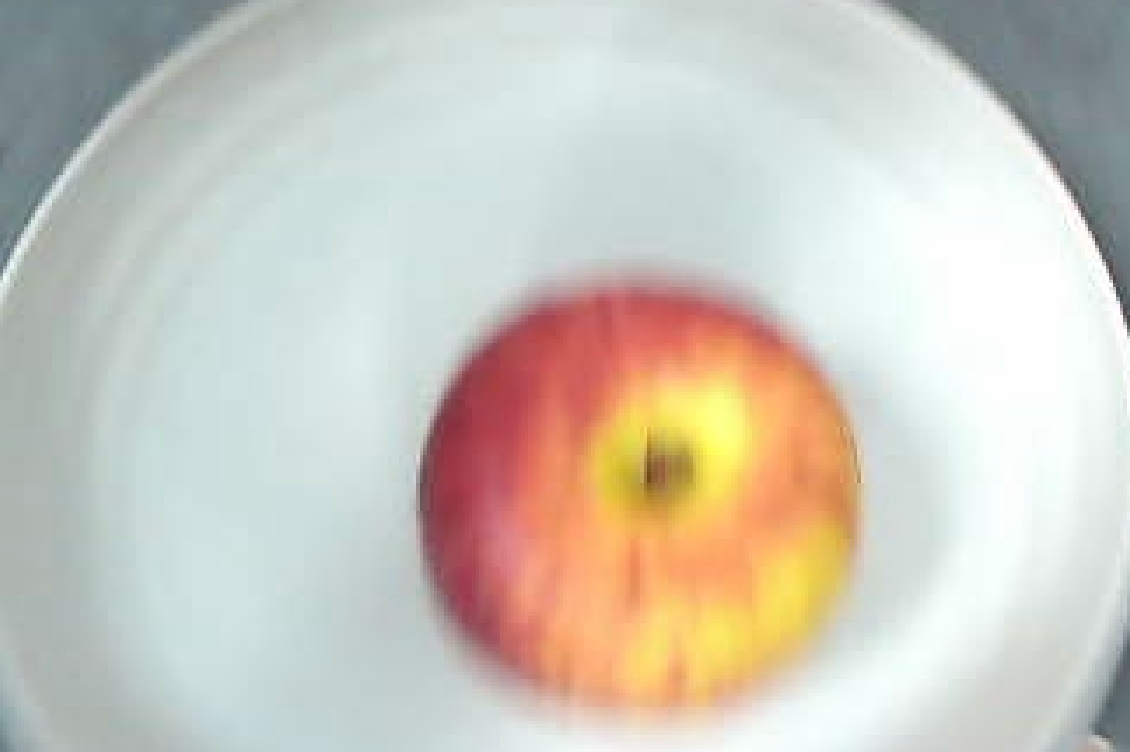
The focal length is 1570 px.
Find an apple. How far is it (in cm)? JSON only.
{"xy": [634, 456], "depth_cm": 22.2}
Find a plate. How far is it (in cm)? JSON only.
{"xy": [467, 117], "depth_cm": 31.2}
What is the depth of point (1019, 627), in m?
0.266
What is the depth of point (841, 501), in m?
0.225
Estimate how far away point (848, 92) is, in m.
0.287
